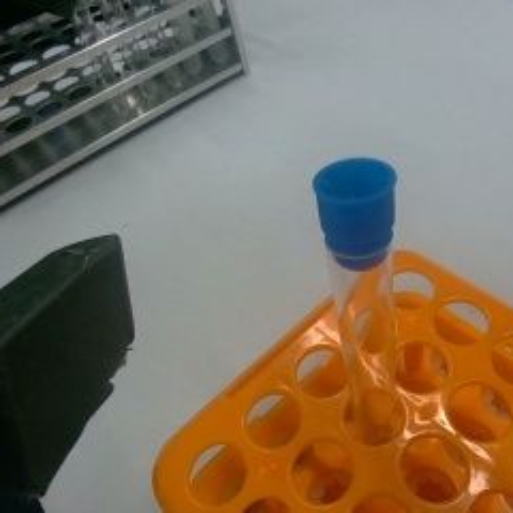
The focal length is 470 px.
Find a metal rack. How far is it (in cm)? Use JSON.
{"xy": [52, 75], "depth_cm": 29.8}
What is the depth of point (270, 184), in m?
0.298
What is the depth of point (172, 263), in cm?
26.5
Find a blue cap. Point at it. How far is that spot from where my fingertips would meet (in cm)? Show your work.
Where the fingertips would meet: at (348, 283), depth ≈ 11.2 cm
Blue cap: at (353, 184), depth ≈ 9.3 cm
Forward = object depth - fingertip depth = 9.3 - 11.2 = -1.9 cm
Right of the fingertips ≈ 0.0 cm
Down from the fingertips ≈ -2.1 cm
Straight-line distance = √(forward² + right² + down²) = √((-1.9)² + 0.0² + (-2.1)²) = 2.8 cm
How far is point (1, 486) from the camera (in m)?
0.063
